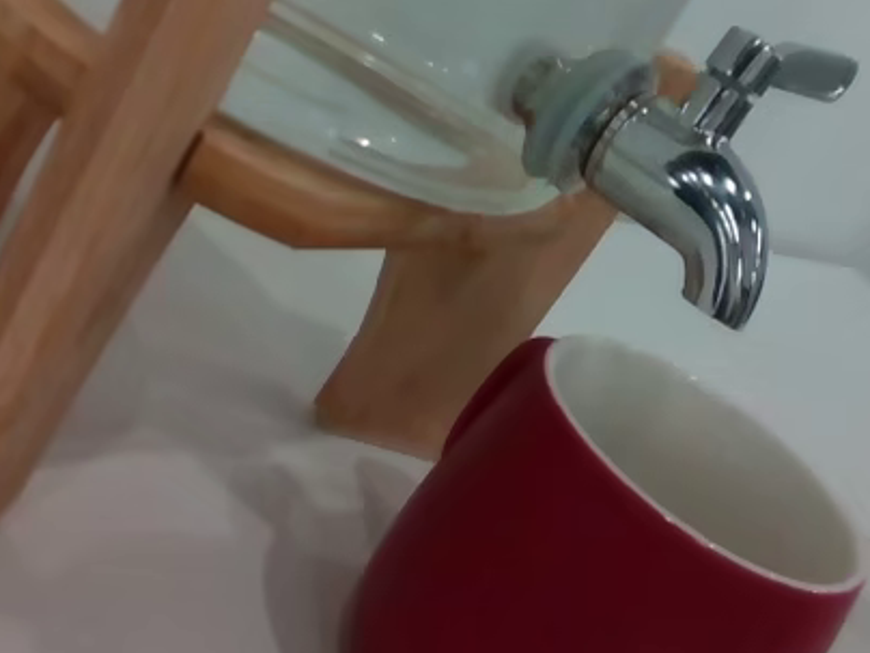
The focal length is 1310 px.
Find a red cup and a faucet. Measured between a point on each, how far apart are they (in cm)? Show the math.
Red cup: pixel (616, 572), depth ~ 23.2 cm
Faucet: pixel (655, 156), depth ~ 25.5 cm
Difference across the image ~ 7.6 cm
Depth difference = 25.5 - 23.2 = 2.3 cm
Total distance = sqrt(difference across the image**2 + depth difference**2) = sqrt(7.6**2 + 2.3**2) = 7.9 cm
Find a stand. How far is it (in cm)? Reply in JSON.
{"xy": [143, 151], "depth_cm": 21.4}
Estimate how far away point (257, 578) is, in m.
0.30
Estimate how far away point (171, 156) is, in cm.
22.4
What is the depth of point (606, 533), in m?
0.23
